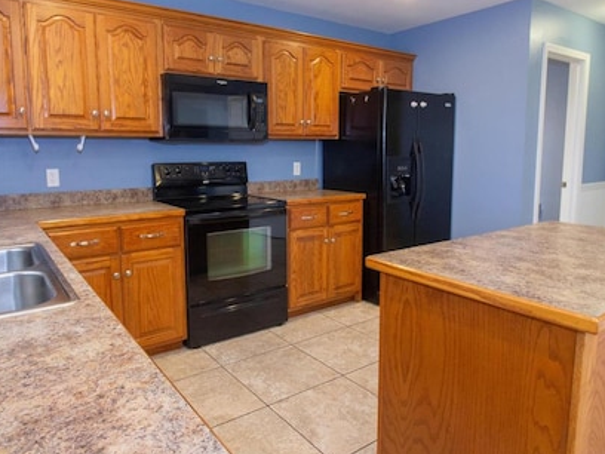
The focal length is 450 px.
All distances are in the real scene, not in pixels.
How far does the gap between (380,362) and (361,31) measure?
3568 mm

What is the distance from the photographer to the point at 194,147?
3371 mm

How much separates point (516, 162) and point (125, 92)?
2.91m

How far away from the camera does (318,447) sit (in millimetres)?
2026

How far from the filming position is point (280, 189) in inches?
153

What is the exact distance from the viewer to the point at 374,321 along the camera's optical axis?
3442mm

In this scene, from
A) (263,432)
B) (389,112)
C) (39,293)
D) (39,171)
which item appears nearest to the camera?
(39,293)

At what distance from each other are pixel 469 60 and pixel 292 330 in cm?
266

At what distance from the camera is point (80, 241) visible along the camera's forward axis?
2.45 m

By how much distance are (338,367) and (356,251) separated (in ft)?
4.02

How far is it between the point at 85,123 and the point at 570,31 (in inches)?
153

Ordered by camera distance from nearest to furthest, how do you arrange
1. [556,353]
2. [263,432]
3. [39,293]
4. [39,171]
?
1. [556,353]
2. [39,293]
3. [263,432]
4. [39,171]

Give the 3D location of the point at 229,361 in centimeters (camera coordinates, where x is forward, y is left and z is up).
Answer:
(278, 45, -82)

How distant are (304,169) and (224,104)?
3.79 feet

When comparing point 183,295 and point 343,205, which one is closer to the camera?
point 183,295

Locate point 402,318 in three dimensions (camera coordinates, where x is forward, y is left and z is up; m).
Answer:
(1.49, -0.32, -0.29)

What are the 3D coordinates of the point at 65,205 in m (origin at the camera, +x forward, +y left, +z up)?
(2.88, 1.54, 0.14)

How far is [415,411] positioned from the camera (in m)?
1.48

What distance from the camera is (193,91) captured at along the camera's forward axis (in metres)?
2.94

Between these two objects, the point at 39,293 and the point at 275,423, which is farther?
the point at 275,423

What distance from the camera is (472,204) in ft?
12.9

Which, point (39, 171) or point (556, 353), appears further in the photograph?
point (39, 171)

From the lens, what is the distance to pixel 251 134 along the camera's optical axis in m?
3.25
